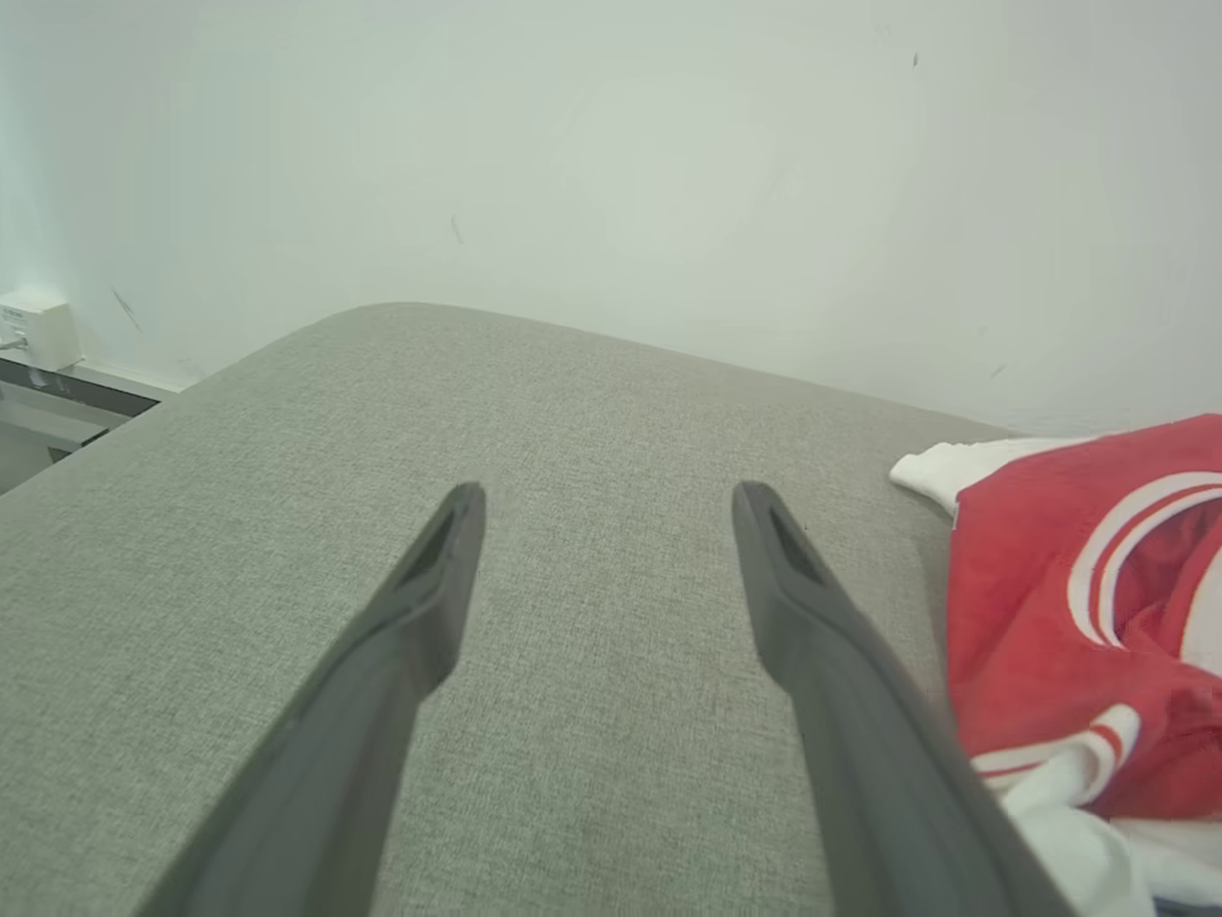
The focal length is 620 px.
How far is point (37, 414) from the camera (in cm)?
73.2
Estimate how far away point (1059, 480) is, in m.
0.260
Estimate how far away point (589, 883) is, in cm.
17.4
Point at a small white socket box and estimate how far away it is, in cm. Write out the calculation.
Location: (35, 326)
Edge pixels: (23, 288), (51, 371)
Span in the image = √((51 - 23)² + (371 - 288)²) = 88 px
Actual span ≈ 11.3 cm
Distance from the camera = focal length · actual span / span in the image = 620 · 11.3 / 88 = 79.6 cm
